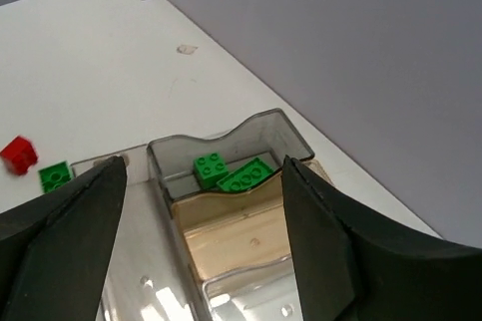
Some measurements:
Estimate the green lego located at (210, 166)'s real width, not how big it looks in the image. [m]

That'd be about 0.035 m.

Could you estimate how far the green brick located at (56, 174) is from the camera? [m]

0.429 m, roughly.

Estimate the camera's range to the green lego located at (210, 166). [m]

That's 0.445 m.

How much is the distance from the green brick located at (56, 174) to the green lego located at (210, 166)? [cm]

Straight line: 17.0 cm.

